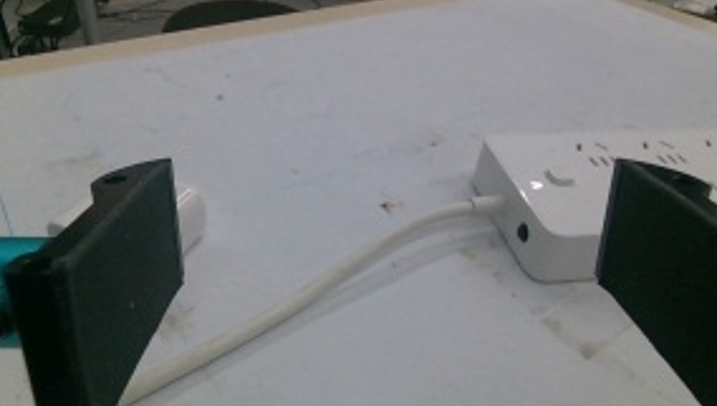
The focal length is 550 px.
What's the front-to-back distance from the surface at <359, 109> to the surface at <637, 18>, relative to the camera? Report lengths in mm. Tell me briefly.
My estimate is 222 millimetres.

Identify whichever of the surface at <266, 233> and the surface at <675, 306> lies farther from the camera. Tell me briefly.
The surface at <266, 233> lies farther out.

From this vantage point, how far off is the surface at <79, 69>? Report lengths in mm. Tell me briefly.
The depth is 391 millimetres.

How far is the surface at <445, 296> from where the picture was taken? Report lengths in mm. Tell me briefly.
248 millimetres.

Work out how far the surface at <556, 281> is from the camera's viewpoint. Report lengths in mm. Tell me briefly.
Around 260 millimetres.

